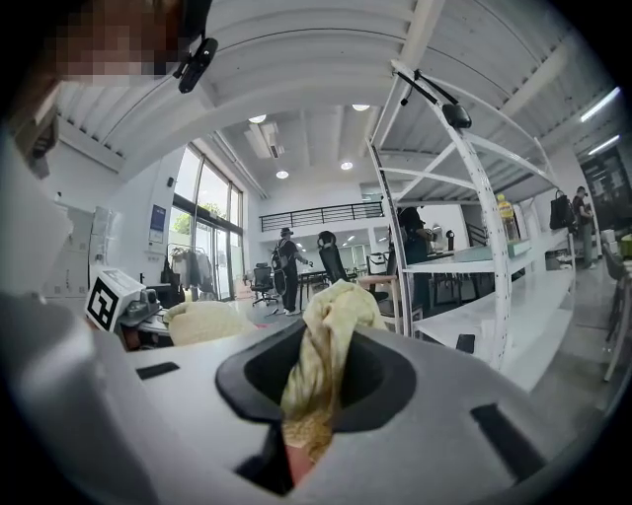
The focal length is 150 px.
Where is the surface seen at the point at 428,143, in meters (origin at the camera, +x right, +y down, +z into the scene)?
(0.824, -0.782, 0.823)

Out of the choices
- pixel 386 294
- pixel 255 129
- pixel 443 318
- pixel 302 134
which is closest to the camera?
pixel 443 318

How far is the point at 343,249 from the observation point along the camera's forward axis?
6742mm

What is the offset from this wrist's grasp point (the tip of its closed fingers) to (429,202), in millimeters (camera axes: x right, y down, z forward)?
(779, -367, 764)

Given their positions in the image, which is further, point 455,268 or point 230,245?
point 230,245

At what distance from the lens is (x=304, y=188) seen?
22.326ft

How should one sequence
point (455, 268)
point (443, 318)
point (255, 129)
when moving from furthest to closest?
point (255, 129) → point (443, 318) → point (455, 268)

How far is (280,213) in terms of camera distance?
6.721 meters

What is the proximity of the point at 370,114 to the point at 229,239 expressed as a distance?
22.852 feet

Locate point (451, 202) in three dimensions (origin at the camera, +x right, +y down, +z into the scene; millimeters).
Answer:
(1005, -339, 868)

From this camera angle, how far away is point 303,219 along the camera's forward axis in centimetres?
668.5

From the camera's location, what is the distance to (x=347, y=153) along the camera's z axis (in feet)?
21.203

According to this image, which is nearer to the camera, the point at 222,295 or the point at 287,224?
the point at 222,295

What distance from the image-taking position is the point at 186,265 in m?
2.369

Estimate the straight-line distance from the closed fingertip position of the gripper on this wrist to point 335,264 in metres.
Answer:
1.331

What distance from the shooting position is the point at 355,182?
682.2 cm

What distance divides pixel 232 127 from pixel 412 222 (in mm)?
5663

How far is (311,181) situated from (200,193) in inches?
188.40

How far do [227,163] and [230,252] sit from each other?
317.0 cm

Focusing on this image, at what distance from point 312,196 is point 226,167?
381.9 cm

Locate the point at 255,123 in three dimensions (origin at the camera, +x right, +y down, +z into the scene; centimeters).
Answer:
(-196.3, -390.0, 366.2)

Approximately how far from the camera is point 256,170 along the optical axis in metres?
5.965

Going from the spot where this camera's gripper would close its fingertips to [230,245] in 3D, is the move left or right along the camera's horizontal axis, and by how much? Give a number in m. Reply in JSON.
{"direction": "left", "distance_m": 3.132}

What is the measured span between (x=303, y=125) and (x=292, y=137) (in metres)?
0.697

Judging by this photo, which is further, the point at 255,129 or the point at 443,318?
the point at 255,129

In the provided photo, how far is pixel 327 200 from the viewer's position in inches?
265.18

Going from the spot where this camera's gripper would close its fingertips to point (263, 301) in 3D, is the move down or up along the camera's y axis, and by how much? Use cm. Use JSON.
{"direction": "down", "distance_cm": 144.8}
